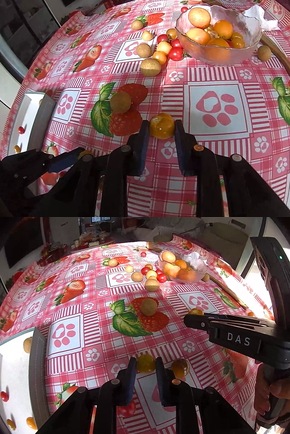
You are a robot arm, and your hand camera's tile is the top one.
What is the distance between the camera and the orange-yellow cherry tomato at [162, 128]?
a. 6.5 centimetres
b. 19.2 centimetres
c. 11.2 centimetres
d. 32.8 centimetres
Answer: c
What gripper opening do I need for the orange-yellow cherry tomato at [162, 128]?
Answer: 2.3 centimetres
